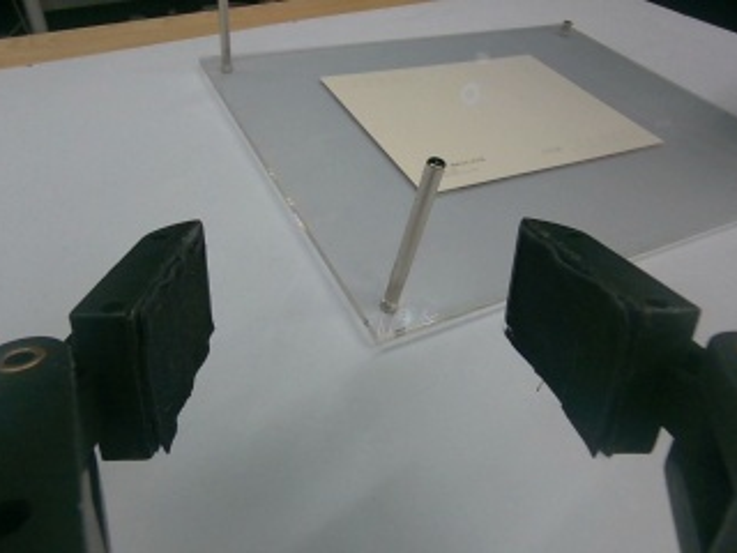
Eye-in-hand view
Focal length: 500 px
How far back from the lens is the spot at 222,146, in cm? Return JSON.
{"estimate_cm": 27.0}
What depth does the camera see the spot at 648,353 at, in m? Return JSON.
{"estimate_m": 0.075}
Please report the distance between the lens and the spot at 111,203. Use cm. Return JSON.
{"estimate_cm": 22.3}
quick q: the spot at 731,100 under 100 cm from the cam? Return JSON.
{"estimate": true}
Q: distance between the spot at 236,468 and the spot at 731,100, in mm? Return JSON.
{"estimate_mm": 465}
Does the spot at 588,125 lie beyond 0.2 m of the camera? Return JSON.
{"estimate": true}
